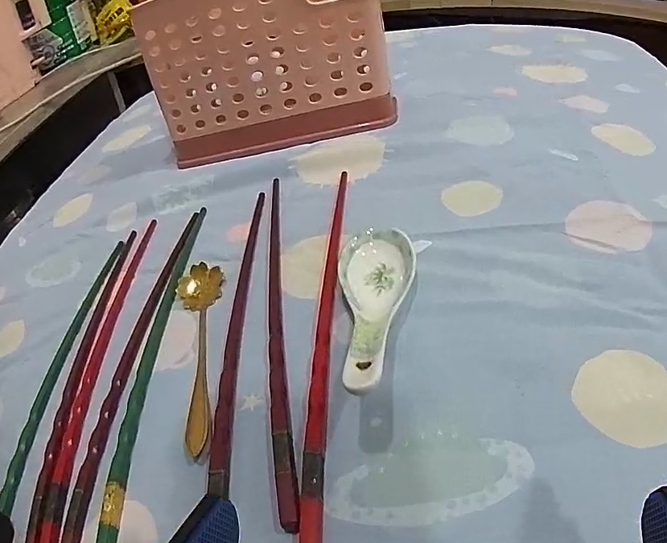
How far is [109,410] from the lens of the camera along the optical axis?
0.219m

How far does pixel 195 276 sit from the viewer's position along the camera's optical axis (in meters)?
0.268

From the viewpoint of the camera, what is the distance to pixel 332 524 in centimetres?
15.5

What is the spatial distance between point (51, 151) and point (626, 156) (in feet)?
2.581

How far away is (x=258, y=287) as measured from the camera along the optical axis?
0.854 ft

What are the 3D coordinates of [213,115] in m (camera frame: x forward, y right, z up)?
(0.370, -0.097, 0.122)

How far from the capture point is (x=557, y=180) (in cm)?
27.2

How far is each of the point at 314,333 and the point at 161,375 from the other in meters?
0.080

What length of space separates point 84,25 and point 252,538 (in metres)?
1.047

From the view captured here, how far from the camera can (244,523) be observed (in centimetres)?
16.3

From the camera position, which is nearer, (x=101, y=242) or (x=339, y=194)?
(x=339, y=194)

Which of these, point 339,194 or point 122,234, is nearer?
point 339,194

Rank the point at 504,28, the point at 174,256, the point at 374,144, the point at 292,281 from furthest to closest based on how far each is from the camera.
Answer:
1. the point at 504,28
2. the point at 374,144
3. the point at 174,256
4. the point at 292,281

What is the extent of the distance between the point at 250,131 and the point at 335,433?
0.869ft

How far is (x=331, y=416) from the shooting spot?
0.190m

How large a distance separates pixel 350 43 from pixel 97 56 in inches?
23.25

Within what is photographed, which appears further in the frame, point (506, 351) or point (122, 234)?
point (122, 234)

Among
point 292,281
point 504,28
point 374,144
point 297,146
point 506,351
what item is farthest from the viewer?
point 504,28

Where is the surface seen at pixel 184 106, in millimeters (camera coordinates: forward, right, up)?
(369, -121, 131)

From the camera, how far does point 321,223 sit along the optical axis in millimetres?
290

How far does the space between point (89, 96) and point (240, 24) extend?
1.785 feet

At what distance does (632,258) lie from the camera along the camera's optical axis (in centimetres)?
21.3

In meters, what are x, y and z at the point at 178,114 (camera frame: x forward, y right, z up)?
(0.377, -0.129, 0.128)
